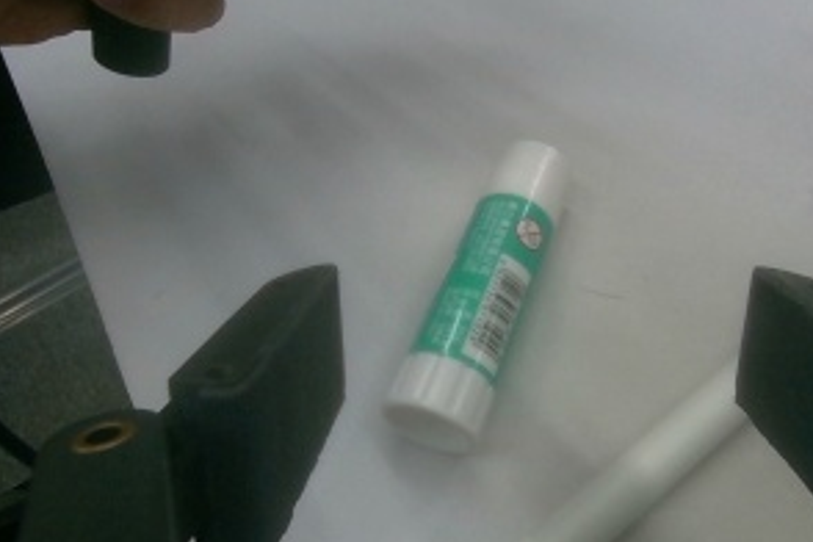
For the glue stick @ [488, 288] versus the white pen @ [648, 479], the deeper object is the glue stick.
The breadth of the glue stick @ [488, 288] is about 2.2 cm.
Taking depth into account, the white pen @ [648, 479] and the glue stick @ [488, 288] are 6.0 cm apart.
